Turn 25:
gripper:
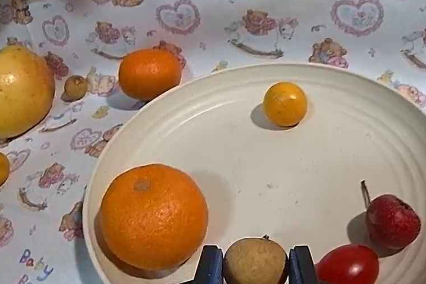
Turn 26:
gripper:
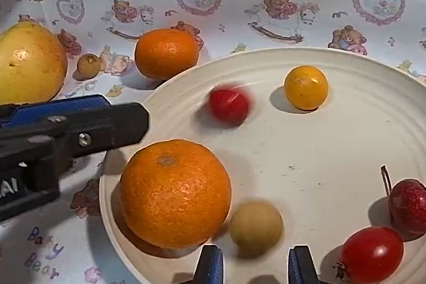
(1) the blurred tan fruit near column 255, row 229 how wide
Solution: About 2.4 centimeters, judging by the image.
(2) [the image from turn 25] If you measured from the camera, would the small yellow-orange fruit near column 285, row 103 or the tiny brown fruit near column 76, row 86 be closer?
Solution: I'd say the small yellow-orange fruit.
